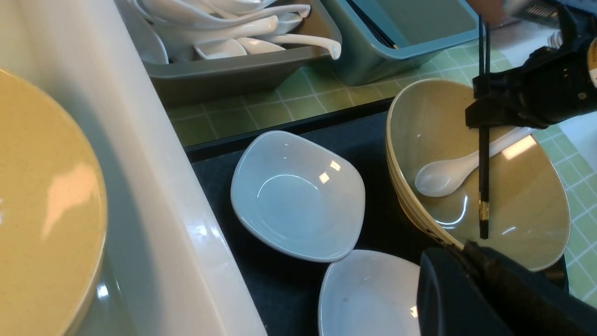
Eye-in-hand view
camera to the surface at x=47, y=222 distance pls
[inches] 10.0 in
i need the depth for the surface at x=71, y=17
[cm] 28.0 cm
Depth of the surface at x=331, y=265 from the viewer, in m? 0.367 m
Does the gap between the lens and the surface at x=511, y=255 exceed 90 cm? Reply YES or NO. NO
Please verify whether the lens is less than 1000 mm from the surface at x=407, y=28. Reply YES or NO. YES
